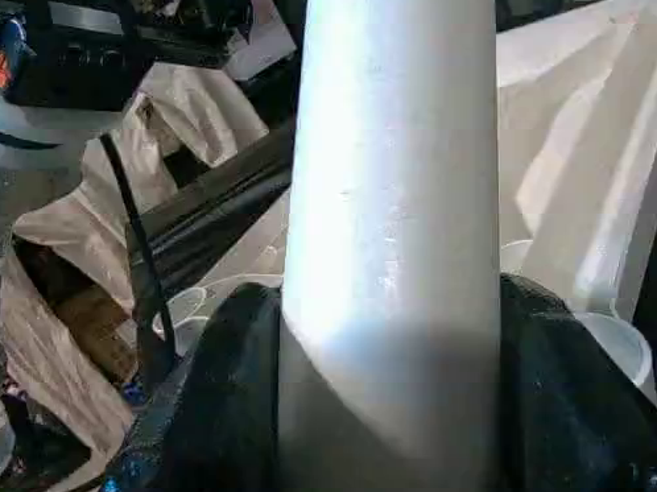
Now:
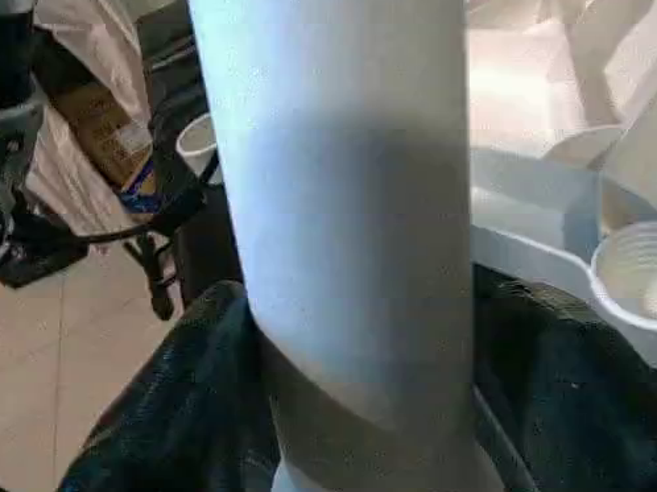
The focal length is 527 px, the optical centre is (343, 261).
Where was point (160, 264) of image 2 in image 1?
hidden
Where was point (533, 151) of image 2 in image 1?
hidden
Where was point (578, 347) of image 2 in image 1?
on the gripper
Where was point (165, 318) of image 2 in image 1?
out of view
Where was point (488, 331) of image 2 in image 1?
on the gripper
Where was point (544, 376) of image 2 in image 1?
on the gripper
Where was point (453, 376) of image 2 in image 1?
on the gripper
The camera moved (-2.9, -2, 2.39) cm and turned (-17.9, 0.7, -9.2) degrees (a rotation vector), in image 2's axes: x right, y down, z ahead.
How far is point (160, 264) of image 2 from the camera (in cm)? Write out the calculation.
In image 1: hidden, so can't triangulate
Depth ~ 141.0 cm
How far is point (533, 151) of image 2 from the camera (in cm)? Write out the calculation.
In image 1: hidden, so can't triangulate
Depth ~ 28.7 cm
